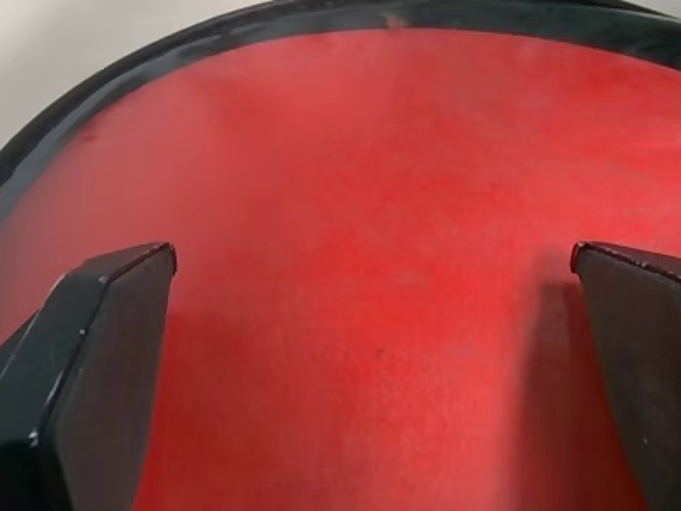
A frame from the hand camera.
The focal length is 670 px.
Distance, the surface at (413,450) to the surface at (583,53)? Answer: Best guess: 90 mm.
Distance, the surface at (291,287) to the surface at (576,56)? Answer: Best guess: 78 mm.
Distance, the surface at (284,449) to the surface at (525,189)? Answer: Best guess: 64 mm.
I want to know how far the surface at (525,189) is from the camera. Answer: 125 mm.
